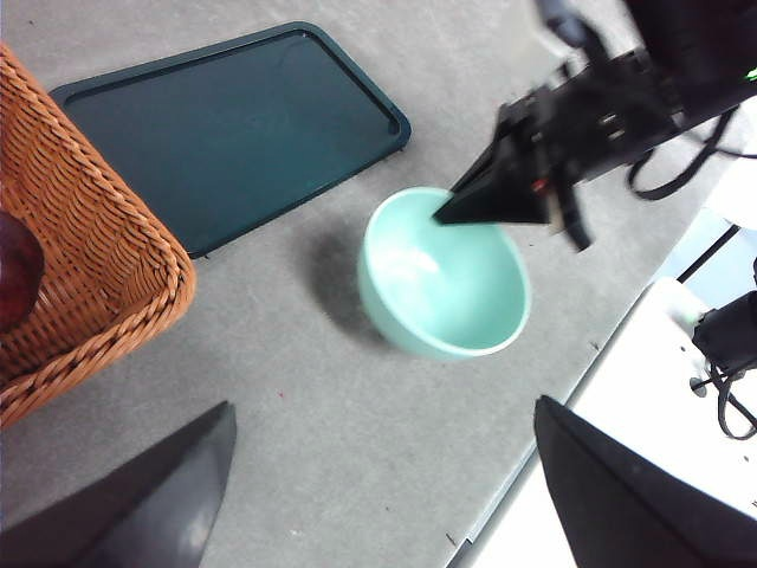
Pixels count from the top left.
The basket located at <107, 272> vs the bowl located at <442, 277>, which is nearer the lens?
The basket is in front.
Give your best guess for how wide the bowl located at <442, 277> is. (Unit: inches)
Roughly 4.7 inches.
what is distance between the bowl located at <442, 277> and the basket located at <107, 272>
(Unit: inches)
About 9.0 inches, straight-line.
